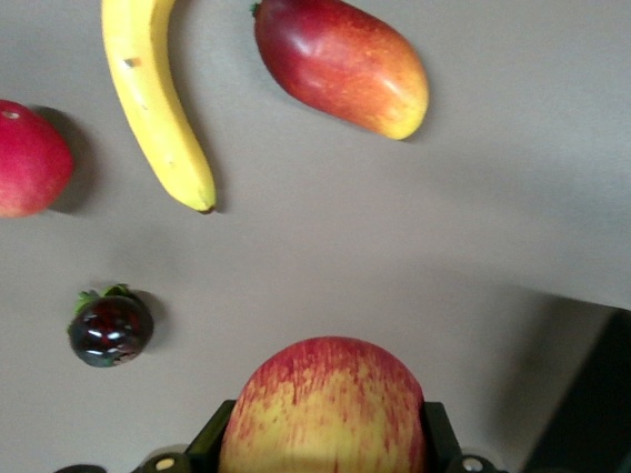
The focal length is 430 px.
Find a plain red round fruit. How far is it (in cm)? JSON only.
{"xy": [28, 157], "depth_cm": 28.4}
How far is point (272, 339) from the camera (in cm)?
38.0
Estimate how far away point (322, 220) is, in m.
0.34
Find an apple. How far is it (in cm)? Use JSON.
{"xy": [323, 433], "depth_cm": 11.4}
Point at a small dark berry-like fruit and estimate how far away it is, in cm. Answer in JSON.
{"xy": [109, 329], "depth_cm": 33.4}
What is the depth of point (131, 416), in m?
0.42
